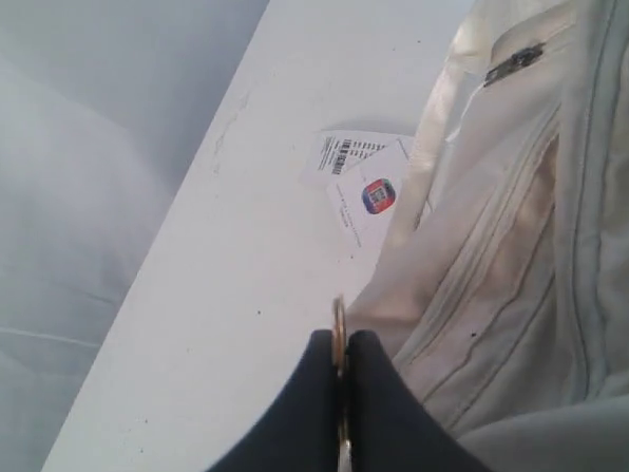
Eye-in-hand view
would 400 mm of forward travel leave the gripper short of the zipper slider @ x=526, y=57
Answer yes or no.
No
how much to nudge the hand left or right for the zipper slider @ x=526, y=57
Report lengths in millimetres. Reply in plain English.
Estimate: 94 mm right.
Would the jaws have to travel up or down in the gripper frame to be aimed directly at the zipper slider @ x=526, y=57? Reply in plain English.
You'd move up.
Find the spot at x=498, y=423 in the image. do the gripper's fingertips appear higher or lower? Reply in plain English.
In the image, the gripper's fingertips appear higher than the spot at x=498, y=423.
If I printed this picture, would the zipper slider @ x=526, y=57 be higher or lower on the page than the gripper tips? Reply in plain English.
The zipper slider @ x=526, y=57 is higher in the picture.
